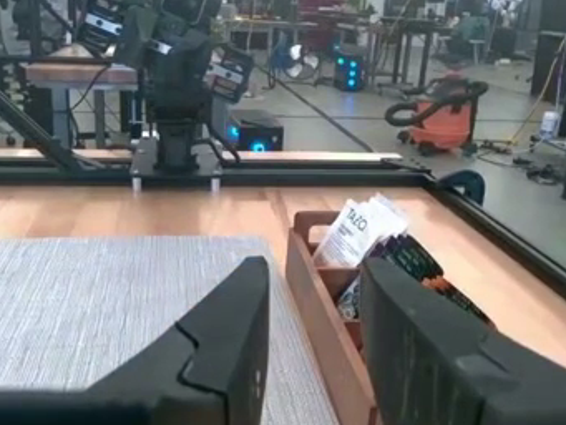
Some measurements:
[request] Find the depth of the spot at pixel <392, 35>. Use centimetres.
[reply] 423.4 centimetres
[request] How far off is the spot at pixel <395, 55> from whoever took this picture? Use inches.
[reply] 168.2 inches
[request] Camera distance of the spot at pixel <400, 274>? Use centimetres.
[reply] 9.5 centimetres
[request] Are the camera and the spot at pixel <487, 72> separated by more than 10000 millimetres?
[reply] nope
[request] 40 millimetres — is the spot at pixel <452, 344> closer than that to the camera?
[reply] nope
